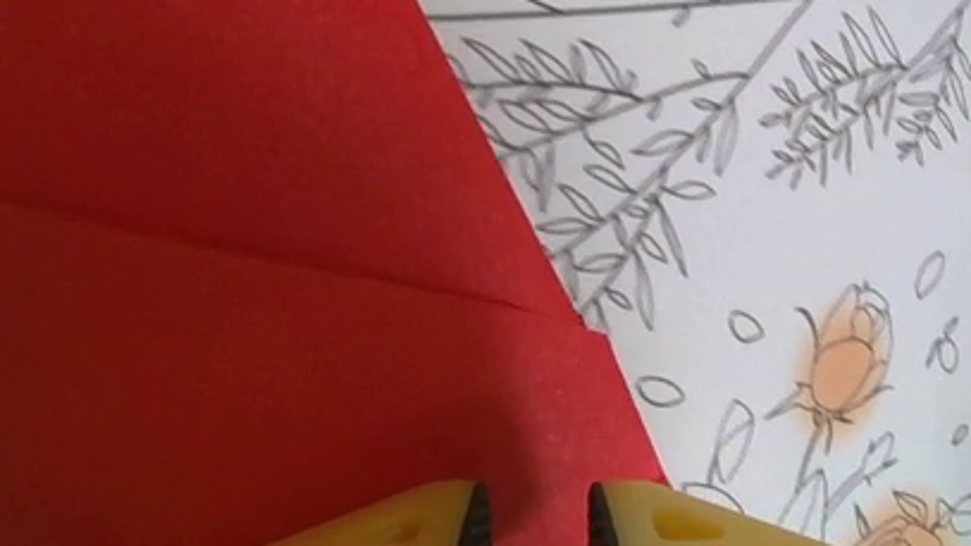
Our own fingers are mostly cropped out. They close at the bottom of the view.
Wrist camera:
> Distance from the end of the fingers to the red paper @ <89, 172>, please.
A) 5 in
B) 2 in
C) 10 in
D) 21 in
B) 2 in
